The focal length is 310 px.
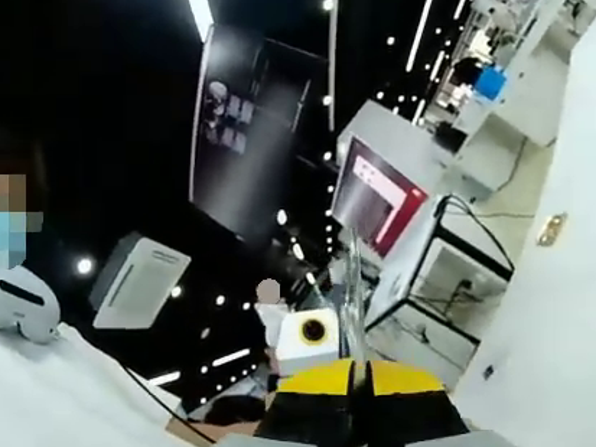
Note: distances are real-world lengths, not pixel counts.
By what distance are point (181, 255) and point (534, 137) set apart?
12.004 feet

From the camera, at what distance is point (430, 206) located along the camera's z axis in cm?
58.0

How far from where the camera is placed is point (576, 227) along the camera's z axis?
0.299 m

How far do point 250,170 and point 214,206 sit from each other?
0.235m

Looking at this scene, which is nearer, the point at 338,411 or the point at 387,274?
the point at 338,411

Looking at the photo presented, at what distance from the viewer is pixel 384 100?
5.006 metres

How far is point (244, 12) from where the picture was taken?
204.8 cm

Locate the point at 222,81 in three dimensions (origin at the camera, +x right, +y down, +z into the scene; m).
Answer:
(-0.205, -0.356, 0.704)

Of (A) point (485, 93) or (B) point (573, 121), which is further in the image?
(A) point (485, 93)

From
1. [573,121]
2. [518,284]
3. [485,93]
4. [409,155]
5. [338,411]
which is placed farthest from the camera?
[409,155]

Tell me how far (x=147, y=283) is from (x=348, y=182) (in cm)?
245.3

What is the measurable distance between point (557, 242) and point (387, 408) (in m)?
0.447

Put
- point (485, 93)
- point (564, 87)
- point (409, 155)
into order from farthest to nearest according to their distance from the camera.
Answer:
1. point (409, 155)
2. point (485, 93)
3. point (564, 87)

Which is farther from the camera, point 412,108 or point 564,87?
point 412,108

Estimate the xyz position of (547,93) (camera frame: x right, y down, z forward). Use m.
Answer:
(2.075, -1.175, 1.789)

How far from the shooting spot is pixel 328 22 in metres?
2.874

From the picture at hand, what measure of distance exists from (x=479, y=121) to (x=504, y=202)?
3.206 feet

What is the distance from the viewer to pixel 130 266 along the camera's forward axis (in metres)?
2.241

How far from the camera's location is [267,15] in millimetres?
2256

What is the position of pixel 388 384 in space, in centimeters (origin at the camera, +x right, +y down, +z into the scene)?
(2.6, 5.0, 8.2)

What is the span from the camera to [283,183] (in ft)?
2.550

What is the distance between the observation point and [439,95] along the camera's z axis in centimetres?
462.7

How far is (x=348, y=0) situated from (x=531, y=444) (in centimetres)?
405.8
